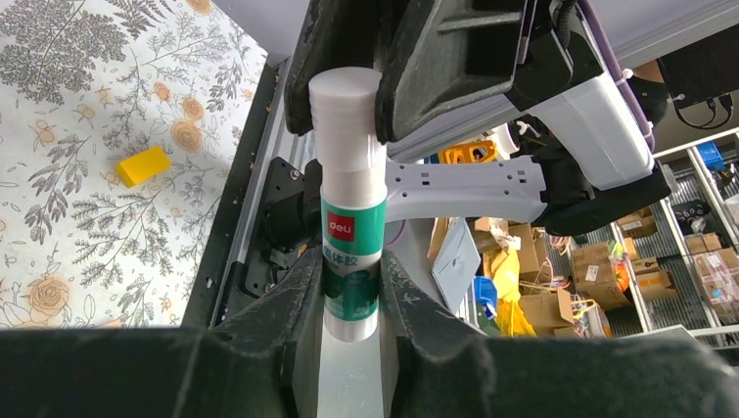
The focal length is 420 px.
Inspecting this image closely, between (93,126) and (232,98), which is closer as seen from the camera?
(93,126)

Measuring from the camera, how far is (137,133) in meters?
0.43

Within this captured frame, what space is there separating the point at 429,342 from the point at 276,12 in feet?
2.19

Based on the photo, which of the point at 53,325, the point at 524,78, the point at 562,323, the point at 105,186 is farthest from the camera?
the point at 562,323

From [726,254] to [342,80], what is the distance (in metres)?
3.89

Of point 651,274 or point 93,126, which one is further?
point 651,274

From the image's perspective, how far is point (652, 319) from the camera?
3.33 meters

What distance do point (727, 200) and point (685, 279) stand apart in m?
0.69

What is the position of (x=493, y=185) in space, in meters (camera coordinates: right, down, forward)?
(0.132, -0.025, 0.451)

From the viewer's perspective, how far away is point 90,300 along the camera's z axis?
345 millimetres

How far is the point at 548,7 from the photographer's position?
232 millimetres

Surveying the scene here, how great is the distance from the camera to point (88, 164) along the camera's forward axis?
0.38m

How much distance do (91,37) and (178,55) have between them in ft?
0.33

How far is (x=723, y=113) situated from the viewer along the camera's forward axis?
29.30 inches

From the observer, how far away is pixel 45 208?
0.34 meters

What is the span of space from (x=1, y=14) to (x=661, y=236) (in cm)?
424.8

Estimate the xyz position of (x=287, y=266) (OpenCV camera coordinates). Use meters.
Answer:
(-0.103, 0.072, 0.522)

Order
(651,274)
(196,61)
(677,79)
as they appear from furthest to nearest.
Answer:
(651,274)
(677,79)
(196,61)

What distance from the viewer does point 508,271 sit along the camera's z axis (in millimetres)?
3104

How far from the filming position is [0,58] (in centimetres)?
34.5

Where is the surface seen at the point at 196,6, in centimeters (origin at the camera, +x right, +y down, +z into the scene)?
(-23.3, -27.2, 55.2)

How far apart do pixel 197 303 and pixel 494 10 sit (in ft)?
1.30

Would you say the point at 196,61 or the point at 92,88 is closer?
the point at 92,88
